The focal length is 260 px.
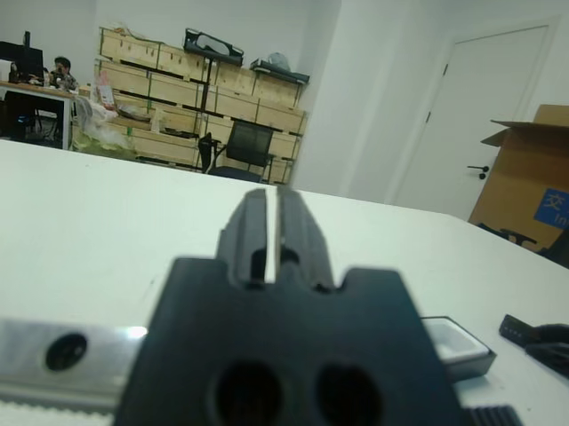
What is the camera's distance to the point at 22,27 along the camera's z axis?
262.3 centimetres

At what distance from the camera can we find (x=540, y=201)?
55.46 inches

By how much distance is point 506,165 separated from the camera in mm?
1663

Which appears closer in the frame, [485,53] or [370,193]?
[485,53]

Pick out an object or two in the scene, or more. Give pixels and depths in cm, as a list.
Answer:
- person (61, 68): 274.2 cm
- cardboard carton (532, 174): 149.1 cm

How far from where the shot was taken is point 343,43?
250.4cm

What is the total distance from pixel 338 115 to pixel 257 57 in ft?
3.825

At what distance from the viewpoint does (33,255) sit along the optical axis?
0.733 ft

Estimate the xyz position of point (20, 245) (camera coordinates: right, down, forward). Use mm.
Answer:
(-223, 28, 232)

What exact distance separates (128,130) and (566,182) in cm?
306.3

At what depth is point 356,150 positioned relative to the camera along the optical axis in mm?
2816

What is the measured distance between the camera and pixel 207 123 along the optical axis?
8.757 ft

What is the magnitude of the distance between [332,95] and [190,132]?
149.2 cm

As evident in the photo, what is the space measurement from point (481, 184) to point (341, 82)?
153.2 cm

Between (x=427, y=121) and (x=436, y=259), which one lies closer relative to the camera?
(x=436, y=259)

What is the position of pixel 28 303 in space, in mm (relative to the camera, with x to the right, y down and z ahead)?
(-164, 61, 176)

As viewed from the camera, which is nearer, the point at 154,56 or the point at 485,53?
the point at 485,53

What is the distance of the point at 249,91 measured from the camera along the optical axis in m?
2.803
